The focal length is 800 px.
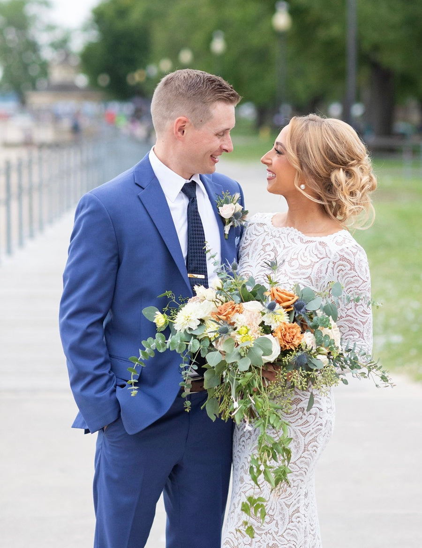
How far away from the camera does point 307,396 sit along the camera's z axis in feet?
9.43

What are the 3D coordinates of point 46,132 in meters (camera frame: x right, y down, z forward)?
(-10.83, -9.32, 52.59)

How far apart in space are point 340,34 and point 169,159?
26.4m

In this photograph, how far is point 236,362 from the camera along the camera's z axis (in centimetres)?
251

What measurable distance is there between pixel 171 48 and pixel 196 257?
58623 mm

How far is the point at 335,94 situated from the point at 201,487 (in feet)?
183

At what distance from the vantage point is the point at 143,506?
2.84 metres

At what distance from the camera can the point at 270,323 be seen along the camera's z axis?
2.53 meters

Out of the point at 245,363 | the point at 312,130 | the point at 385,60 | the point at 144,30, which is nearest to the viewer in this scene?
the point at 245,363

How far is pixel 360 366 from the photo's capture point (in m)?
2.74

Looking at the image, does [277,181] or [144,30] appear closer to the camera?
[277,181]

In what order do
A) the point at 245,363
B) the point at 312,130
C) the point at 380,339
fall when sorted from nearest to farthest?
1. the point at 245,363
2. the point at 312,130
3. the point at 380,339

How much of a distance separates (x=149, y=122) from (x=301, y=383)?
5007cm

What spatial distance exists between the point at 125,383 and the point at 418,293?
24.0ft

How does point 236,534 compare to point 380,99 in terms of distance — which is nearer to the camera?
point 236,534

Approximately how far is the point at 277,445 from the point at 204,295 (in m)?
0.54

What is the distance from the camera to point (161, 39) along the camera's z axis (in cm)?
5991

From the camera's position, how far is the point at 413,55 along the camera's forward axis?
2783cm

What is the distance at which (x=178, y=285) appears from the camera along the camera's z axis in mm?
2787

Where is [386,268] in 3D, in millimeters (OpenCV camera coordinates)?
(2388, -74, 10914)

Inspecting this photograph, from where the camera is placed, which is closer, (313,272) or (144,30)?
(313,272)

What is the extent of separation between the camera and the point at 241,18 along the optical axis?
134 ft

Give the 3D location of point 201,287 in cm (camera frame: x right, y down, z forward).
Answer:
(-3, 5, 262)
